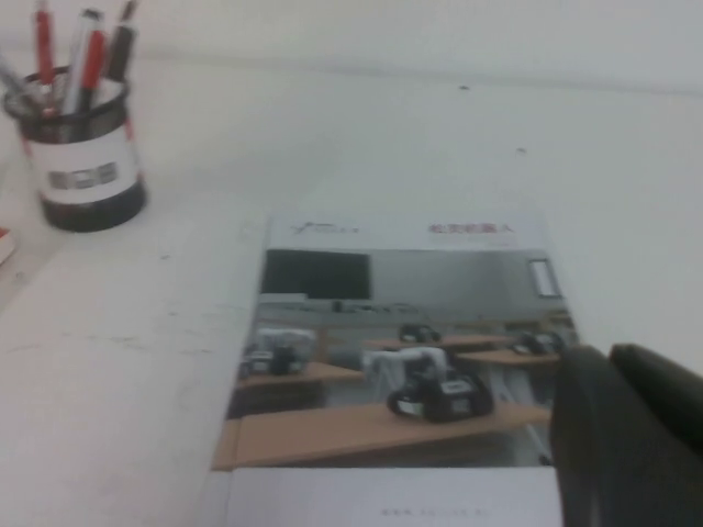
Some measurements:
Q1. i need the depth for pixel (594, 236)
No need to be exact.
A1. Estimated at 53 cm.

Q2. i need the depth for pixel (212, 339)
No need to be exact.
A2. Estimated at 44 cm.

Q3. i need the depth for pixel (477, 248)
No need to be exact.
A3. Estimated at 52 cm.

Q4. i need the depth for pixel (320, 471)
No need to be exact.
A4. Estimated at 36 cm.

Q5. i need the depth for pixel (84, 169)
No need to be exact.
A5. Estimated at 49 cm.

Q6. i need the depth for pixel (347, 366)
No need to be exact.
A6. Estimated at 42 cm.

